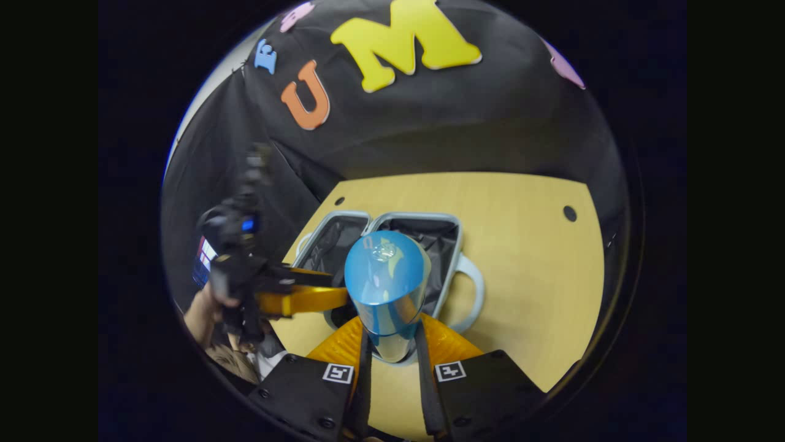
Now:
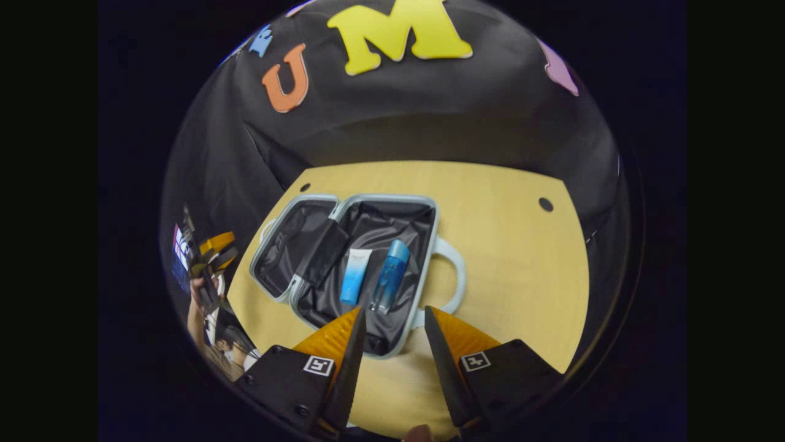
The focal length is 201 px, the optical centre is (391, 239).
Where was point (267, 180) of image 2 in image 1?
[301, 192]
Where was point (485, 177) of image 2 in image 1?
[511, 187]
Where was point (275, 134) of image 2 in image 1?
[304, 149]
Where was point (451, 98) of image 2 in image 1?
[470, 107]
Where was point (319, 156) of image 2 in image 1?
[351, 169]
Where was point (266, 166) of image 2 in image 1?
[299, 179]
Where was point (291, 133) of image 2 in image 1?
[320, 148]
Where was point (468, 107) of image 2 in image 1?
[487, 116]
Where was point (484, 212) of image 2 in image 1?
[509, 224]
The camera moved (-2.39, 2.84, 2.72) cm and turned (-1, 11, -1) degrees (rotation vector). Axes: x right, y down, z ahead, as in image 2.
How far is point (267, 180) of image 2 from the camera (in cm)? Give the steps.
Same point in image 1: (301, 192)
Lens distortion: too large to triangulate
Depth ≈ 68.4 cm
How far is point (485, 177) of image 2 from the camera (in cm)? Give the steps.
Same point in image 1: (511, 187)
Lens distortion: too large to triangulate
Depth ≈ 50.7 cm
